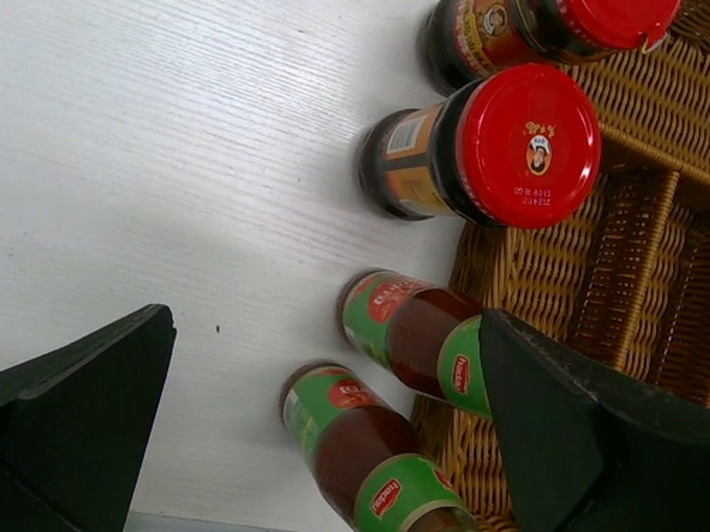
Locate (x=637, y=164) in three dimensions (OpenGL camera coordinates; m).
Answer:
(0.184, 0.066, -0.363)

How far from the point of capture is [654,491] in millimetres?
65

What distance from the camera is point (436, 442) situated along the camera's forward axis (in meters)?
0.33

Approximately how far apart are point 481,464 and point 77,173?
31.4 centimetres

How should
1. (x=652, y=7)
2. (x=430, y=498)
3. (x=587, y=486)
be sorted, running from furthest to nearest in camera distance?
(x=652, y=7), (x=430, y=498), (x=587, y=486)

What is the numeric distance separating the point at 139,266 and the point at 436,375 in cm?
17.5

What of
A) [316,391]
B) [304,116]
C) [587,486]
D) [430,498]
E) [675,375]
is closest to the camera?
[587,486]

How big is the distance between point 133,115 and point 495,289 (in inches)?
8.69

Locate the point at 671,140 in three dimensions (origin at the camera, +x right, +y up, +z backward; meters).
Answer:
(0.232, 0.092, -0.407)

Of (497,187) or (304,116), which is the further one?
(304,116)

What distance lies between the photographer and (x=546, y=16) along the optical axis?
23.7cm

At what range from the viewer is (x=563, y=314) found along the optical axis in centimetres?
39.3

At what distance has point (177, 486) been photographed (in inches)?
12.75

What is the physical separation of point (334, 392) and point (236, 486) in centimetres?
10.2

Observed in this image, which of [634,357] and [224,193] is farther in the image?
[634,357]

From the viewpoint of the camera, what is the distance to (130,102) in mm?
293

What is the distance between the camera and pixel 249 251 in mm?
322

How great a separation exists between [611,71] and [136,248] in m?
0.33

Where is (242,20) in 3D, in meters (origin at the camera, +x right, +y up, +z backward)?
(-0.063, 0.138, -0.307)

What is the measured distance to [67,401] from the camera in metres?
0.10

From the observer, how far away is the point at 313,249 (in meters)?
0.34

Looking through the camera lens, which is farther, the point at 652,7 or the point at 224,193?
the point at 224,193

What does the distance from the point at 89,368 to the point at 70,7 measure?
252mm
